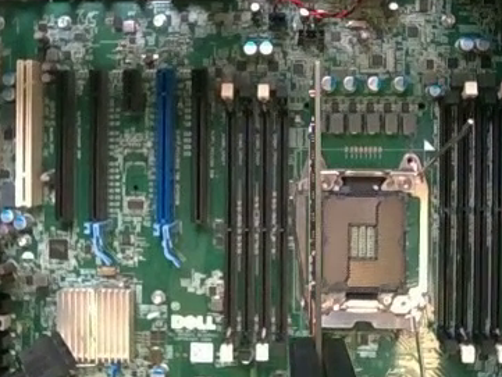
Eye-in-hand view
Measure the width of the silver heatsink from the image. I need it in inches.
1.8 in
What's the camera depth reading for the silver heatsink? I need it in inches.
12.6 in
Estimate, in the real 3D scene, the distance from the silver heatsink at (96, 317) to the CPU socket at (366, 235). I need it in inches.
6.5 in
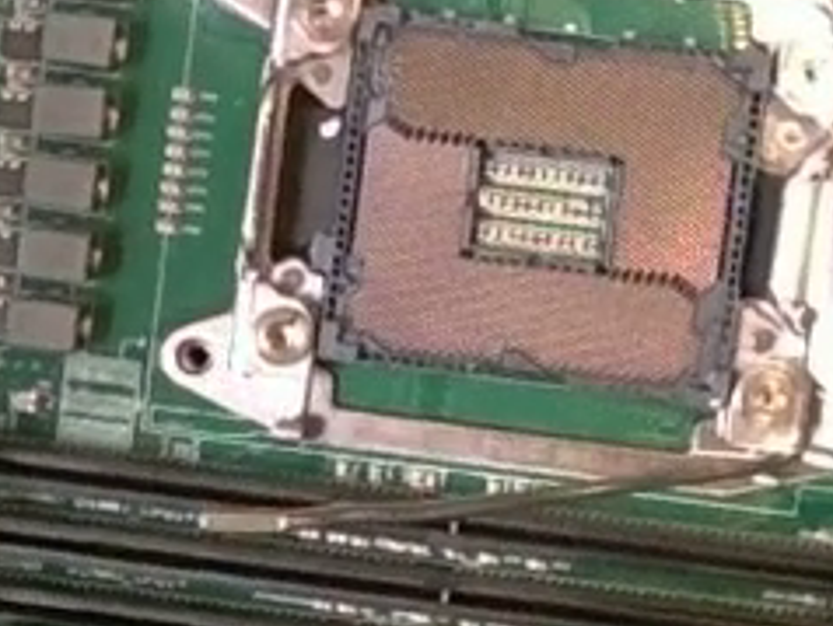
Measure the width of the CPU socket from the image. I need it in inches.
2.3 in
What's the camera depth reading for the CPU socket? I need it in inches.
7.9 in
